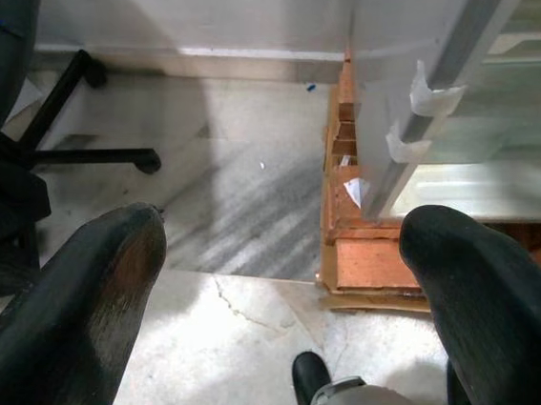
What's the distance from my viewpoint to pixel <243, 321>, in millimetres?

749

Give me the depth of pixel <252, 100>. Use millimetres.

921

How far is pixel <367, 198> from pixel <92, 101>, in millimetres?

740

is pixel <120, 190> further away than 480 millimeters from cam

yes

